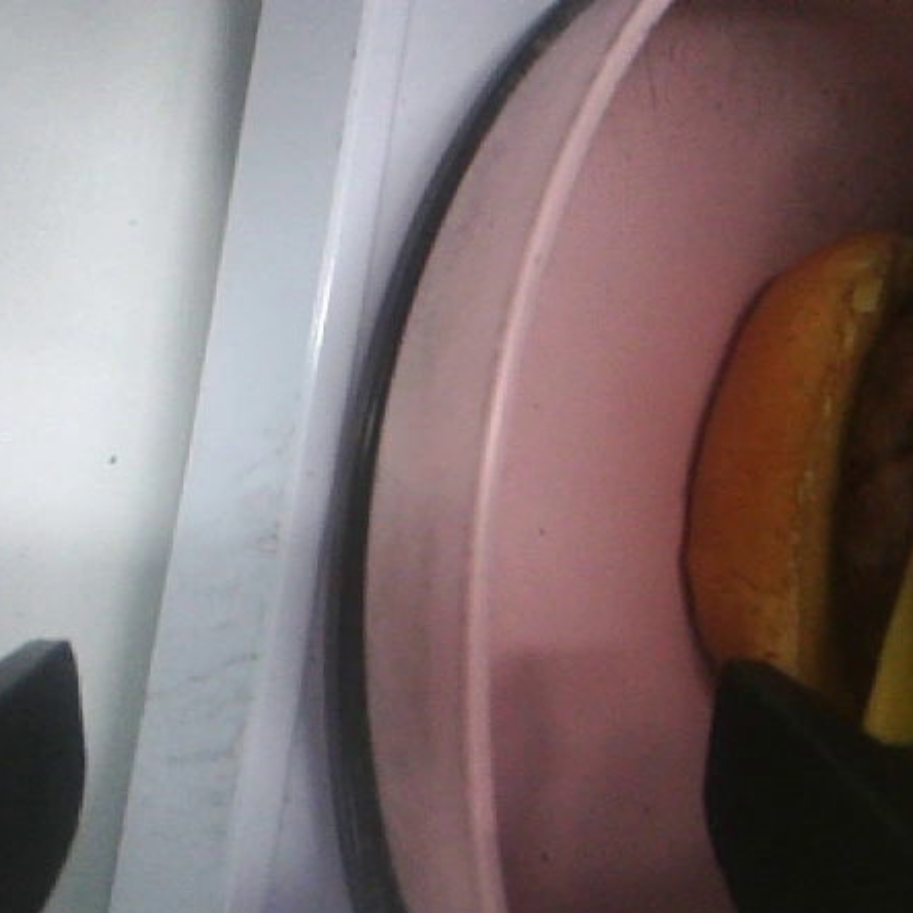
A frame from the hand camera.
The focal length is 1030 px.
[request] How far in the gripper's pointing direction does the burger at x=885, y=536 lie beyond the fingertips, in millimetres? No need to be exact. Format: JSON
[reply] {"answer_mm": 40}
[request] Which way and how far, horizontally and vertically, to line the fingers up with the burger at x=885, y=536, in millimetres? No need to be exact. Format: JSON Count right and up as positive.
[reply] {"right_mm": 73, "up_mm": 4}
